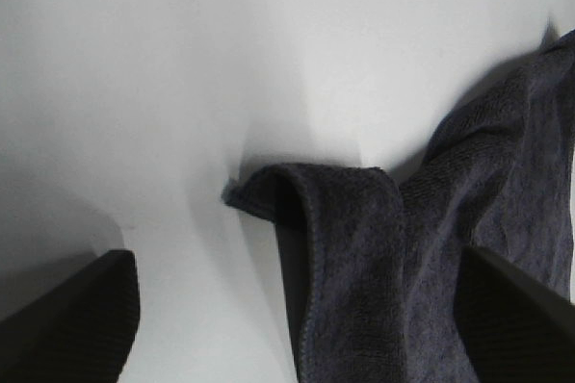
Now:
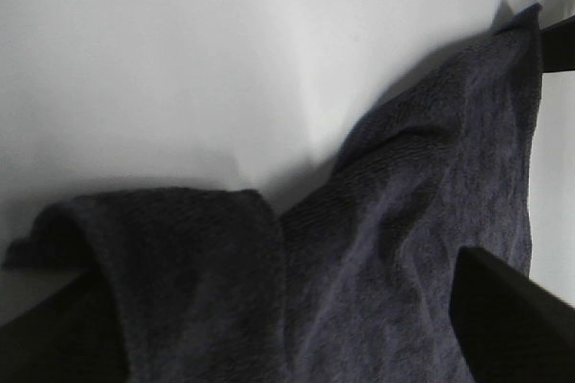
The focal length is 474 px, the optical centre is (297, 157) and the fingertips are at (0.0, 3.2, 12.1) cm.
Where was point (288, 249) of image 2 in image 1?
[405, 213]
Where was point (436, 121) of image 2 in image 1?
[505, 123]
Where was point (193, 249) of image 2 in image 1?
[355, 204]
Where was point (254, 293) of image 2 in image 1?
[384, 244]
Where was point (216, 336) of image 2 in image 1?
[355, 276]
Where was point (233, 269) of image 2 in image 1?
[375, 223]
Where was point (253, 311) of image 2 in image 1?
[382, 258]
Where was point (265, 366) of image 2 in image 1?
[390, 301]
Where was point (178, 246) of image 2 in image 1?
[347, 201]
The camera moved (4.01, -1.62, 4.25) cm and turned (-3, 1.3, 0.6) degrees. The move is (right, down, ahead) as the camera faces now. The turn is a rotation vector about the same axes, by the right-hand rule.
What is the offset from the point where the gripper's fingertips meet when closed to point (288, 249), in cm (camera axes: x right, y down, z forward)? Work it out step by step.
Same point in image 1: (405, 213)
Lens distortion: small
Without the rotation = (405, 213) rotated by (3, -1.3, -0.6) degrees = (394, 187)
Parallax in x = 394 - 288 = 106 px
Pixels from centre = 394 - 297 = 97 px
Depth = (focal length · move right - pixels from centre · move ahead) / parallax = (474 · 4.01 - 97 · 4.25) / 106 = (1900.74 - 412.25) / 106 = 1488.49 / 106 = 14.0 cm
Right of the camera = (x - centre x) · depth / focal length = (288 - 297) · 14.0 / 474 = -0.3 cm
Down from the camera = (y - centre y) · depth / focal length = (249 - 157) · 14.0 / 474 = 2.7 cm
From the fingertips = (right, down, depth) - fingertips = (-0.3, 2.7, 14.0) - (0.0, 3.2, 12.1) = (-0.3, -0.5, 1.9) cm
Would the fingertips close on that exact spot? no
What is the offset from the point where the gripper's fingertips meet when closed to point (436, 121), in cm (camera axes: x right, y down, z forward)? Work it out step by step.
Same point in image 1: (505, 123)
Lens distortion: small
Without the rotation = (505, 123) rotated by (3, -1.3, -0.6) degrees = (493, 96)
Parallax in x = 493 - 436 = 57 px
Pixels from centre = 493 - 297 = 196 px
Depth = (focal length · move right - pixels from centre · move ahead) / parallax = (474 · 4.01 - 196 · 4.25) / 57 = (1900.74 - 833) / 57 = 1067.74 / 57 = 18.7 cm
Right of the camera = (x - centre x) · depth / focal length = (436 - 297) · 18.7 / 474 = 5.5 cm
Down from the camera = (y - centre y) · depth / focal length = (121 - 157) · 18.7 / 474 = -1.4 cm
From the fingertips = (right, down, depth) - fingertips = (5.5, -1.4, 18.7) - (0.0, 3.2, 12.1) = (5.5, -4.6, 6.6) cm
Would the fingertips close on that exact spot? no
